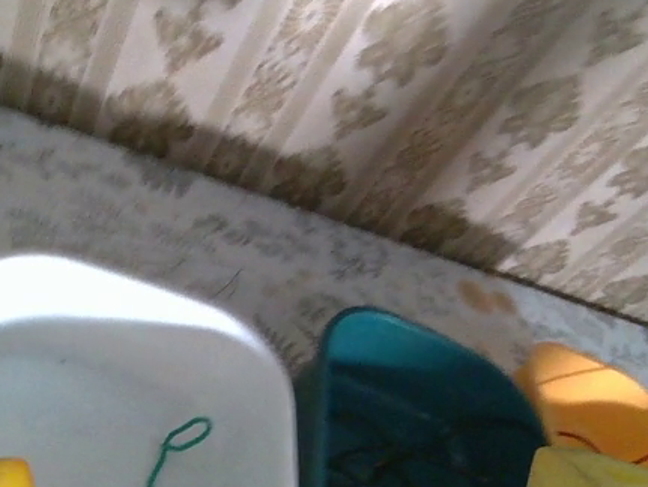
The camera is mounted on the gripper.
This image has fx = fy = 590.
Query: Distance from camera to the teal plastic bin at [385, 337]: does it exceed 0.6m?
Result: Nope
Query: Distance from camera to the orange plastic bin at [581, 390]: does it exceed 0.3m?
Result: Yep
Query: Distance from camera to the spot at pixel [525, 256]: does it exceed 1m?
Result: Nope
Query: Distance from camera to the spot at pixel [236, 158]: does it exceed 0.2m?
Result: Yep
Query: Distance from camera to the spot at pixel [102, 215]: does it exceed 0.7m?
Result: Nope
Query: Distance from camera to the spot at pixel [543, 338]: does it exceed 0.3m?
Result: Yep
